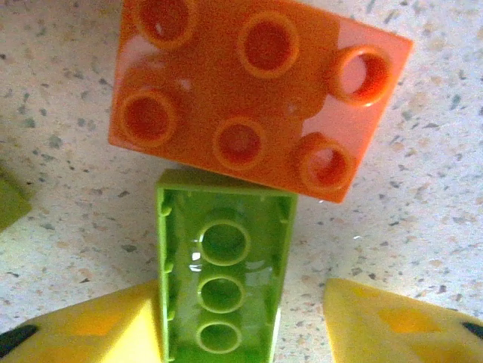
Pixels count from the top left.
(1) Is the lime brick at (x=219, y=265) inside the sphere of radius 0.05m centered on the gripper fingertips? Yes or no?
Solution: Yes.
(2) Is the Euclidean distance from the gripper fingertips to the orange brick at (x=249, y=84) greater than 0.029m? Yes or no?
Solution: Yes.
